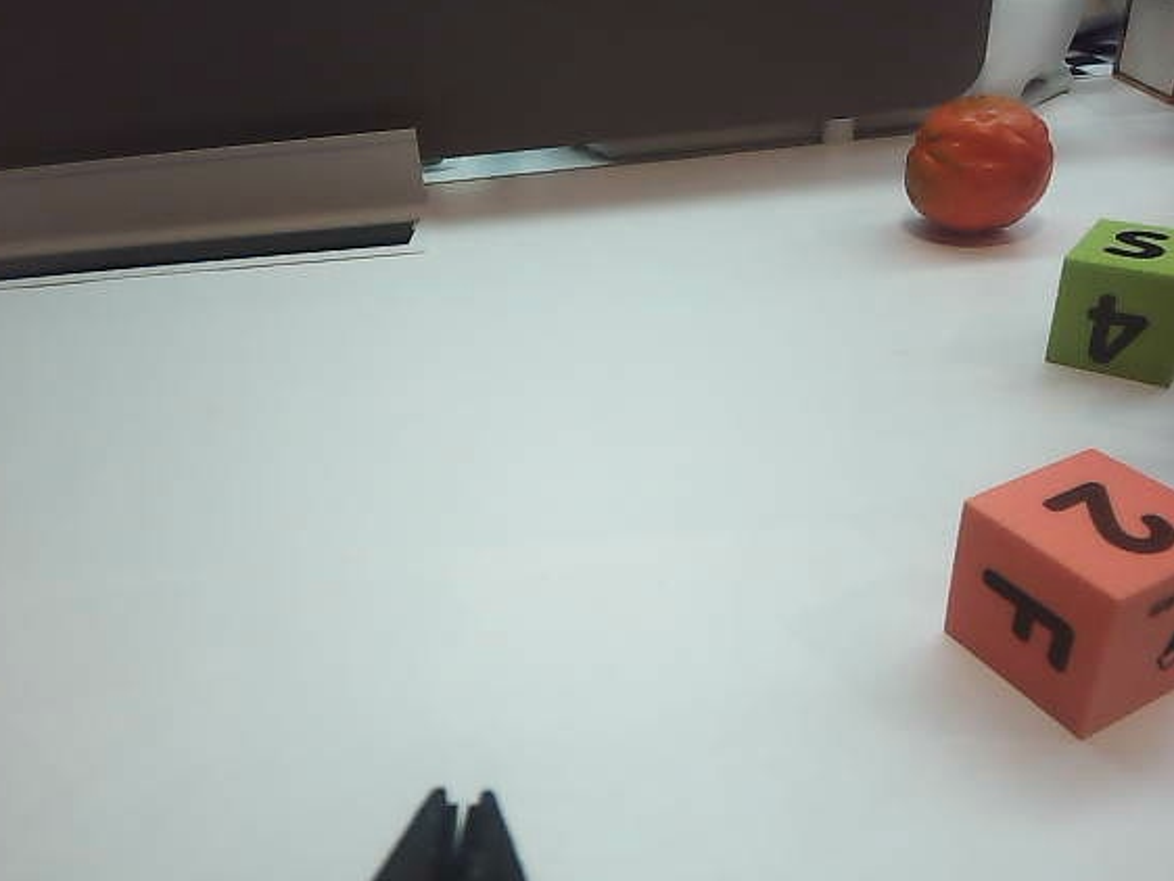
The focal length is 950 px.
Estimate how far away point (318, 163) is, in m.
0.710
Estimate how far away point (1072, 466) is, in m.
0.279
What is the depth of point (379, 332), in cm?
53.4
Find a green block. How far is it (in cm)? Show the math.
Position in the image: (1133, 295)
Endpoints: (1117, 374), (1147, 227)
Apparent span = √((1147 − 1117)² + (374 − 227)²) = 150 px
Actual span ≈ 6.5 cm
Distance from the camera = focal length × actual span ÷ apparent span = 950 × 6.5 ÷ 150 = 41.2 cm
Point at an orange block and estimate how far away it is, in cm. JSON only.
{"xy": [1081, 558], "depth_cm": 24.6}
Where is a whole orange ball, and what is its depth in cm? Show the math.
Position in the image: (980, 159)
Endpoints: (978, 97), (978, 230)
Apparent span = 230 − 97 = 133 px
Actual span ≈ 7.3 cm
Distance from the camera = focal length × actual span ÷ apparent span = 950 × 7.3 ÷ 133 = 52.1 cm
